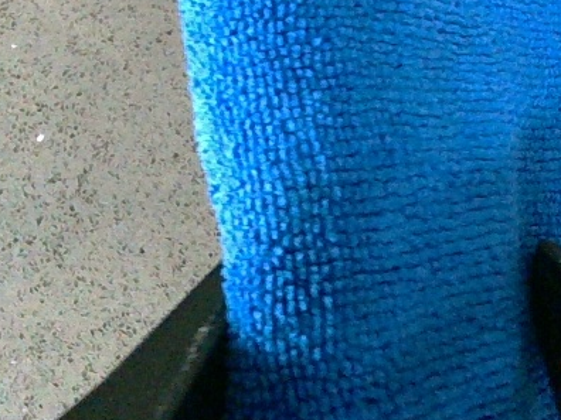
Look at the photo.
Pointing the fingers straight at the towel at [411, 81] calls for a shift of 0.2 centimeters to the right and 3.5 centimeters up.
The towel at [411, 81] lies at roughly 8.5 centimeters from the camera.
